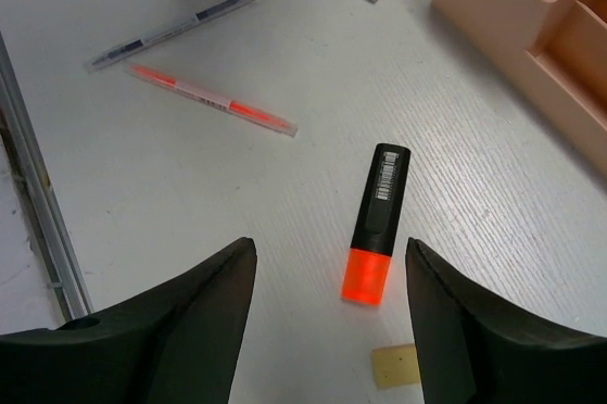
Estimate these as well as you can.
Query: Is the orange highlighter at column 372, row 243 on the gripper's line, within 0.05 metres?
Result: no
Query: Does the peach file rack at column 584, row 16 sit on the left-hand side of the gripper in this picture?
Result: no
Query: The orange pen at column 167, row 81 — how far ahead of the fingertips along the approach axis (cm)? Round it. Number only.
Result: 19
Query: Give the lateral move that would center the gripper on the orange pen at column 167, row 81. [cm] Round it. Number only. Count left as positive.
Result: 13
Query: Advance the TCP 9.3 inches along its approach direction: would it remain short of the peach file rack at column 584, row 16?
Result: no
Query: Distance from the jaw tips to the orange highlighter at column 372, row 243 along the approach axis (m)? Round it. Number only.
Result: 0.07
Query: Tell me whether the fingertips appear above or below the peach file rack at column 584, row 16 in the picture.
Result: below
